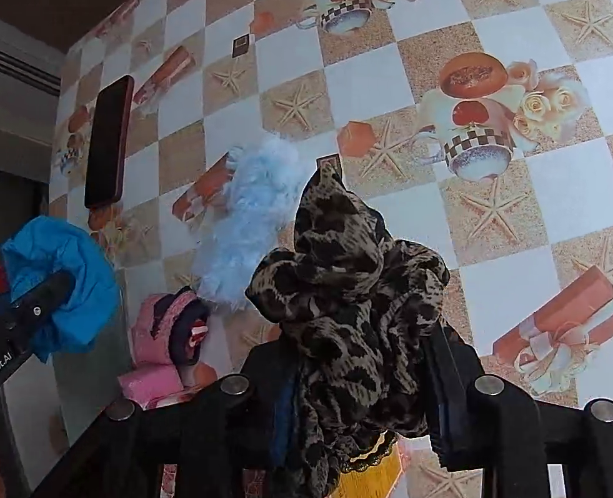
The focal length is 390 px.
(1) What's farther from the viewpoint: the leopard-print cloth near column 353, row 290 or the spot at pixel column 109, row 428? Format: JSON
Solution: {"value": "leopard-print cloth near column 353, row 290"}
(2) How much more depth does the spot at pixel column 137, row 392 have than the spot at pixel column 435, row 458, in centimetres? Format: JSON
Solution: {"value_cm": 4.0}
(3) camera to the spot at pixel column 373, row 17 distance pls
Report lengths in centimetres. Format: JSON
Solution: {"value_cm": 28.8}
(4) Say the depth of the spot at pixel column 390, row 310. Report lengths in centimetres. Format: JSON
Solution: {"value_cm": 9.3}
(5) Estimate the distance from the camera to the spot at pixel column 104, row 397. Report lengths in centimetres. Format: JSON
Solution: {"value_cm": 32.6}
